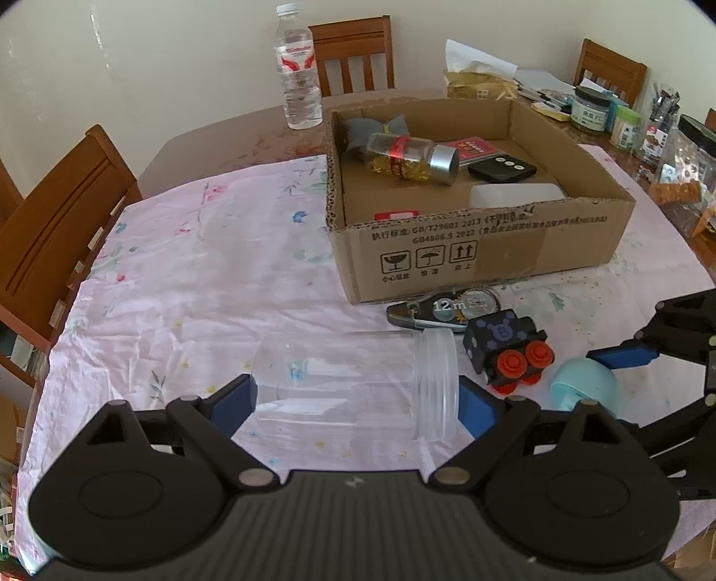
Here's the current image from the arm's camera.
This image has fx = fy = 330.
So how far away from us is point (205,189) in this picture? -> ~39.9 cm
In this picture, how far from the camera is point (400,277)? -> ~23.4 cm
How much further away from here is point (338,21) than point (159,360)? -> ~66.3 cm
